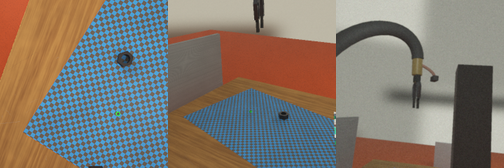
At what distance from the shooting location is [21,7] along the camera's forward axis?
108.0 cm

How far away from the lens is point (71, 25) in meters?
0.42

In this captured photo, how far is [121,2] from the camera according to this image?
41.5cm

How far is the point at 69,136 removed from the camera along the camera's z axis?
0.42 meters

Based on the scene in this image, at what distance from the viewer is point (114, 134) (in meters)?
0.42

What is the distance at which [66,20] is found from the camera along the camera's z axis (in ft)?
1.37

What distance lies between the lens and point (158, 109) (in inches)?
16.68

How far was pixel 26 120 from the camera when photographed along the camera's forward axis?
424mm

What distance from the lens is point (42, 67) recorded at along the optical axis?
42.0cm
